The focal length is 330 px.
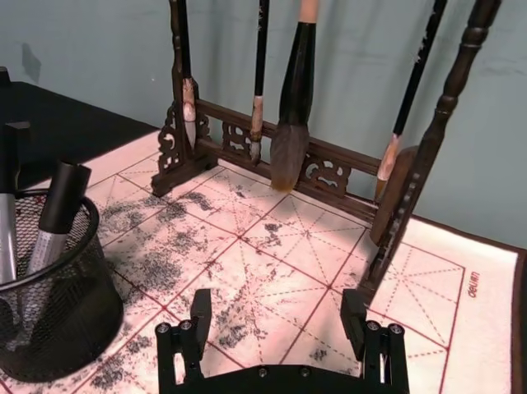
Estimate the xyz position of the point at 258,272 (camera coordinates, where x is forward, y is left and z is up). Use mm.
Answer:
(293, 3, -69)

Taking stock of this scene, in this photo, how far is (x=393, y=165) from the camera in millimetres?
241

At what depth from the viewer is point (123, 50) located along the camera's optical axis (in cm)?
49.7

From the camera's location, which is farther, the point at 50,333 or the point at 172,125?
the point at 172,125

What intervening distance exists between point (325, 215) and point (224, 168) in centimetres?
15.1

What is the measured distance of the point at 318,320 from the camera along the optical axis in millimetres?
257

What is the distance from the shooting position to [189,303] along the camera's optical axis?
0.264 m

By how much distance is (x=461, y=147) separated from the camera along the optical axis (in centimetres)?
32.2

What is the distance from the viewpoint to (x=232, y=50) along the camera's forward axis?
40.2 centimetres

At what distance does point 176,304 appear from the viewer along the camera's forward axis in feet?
0.860

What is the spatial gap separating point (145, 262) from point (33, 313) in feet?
0.382

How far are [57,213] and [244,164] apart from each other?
7.05 inches

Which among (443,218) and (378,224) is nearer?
(378,224)

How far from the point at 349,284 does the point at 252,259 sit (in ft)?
0.297

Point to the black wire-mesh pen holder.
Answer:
[58, 321]

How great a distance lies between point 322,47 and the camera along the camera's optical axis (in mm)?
348

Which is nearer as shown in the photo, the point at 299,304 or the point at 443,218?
the point at 299,304

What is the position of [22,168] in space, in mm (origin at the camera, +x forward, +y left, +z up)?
(418, 311, 38)
